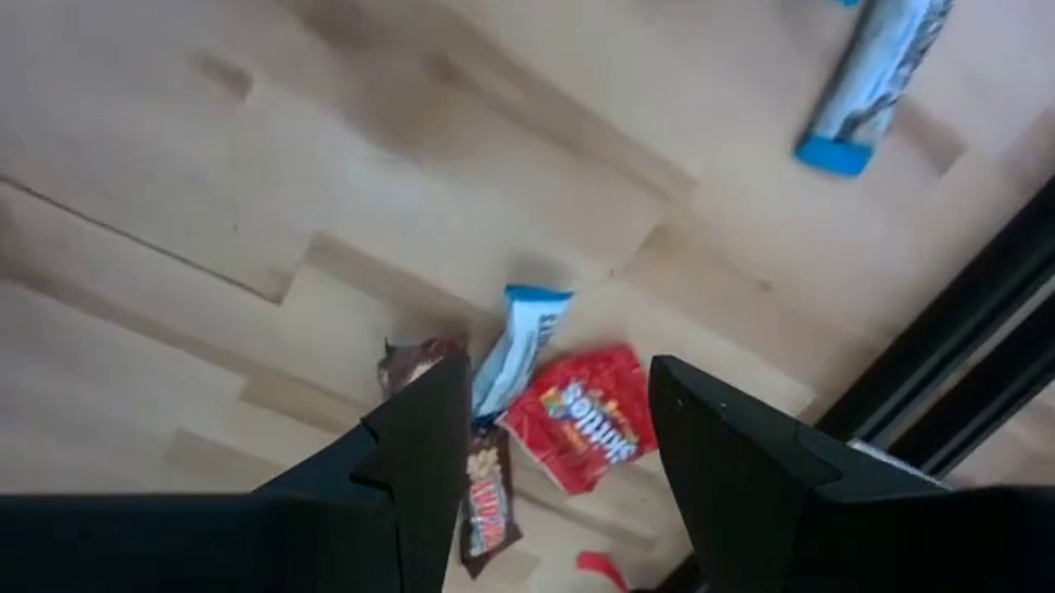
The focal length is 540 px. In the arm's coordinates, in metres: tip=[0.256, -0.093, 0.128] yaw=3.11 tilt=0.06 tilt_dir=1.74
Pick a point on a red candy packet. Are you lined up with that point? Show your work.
Red candy packet: at (577, 419)
Spot straight below the gripper: (546, 207)
Gap right in the image ≈ 0.017 m
Gap up in the image ≈ -0.108 m
Image right, in the arm's axes = (cos(yaw), sin(yaw)) = (cos(3.11), sin(3.11)) = (-1.000, 0.032)
Image up, in the arm's axes = (-sin(yaw), cos(yaw)) = (-0.032, -1.000)
Move = gap right × image right + gap up × image up = 0.017 × (-1.000, 0.032) + (-0.108) × (-0.032, -1.000) = (-0.014, 0.109) m
New position = tip + move = (0.256, -0.093) + (-0.014, 0.109) = (0.242, 0.016) m
Distance to move = √((-0.014)² + 0.109²) = 0.110 m
Lined up (within 0.02 m)? 0.110 ≥ 0.02, so no
